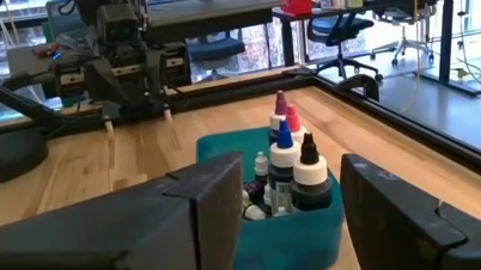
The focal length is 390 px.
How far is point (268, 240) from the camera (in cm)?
30.6
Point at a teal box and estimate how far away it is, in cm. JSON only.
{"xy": [288, 245], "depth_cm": 31.2}
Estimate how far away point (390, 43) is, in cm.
383.3
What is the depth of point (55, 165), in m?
0.58
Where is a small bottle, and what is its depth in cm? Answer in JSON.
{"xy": [312, 184], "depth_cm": 30.9}
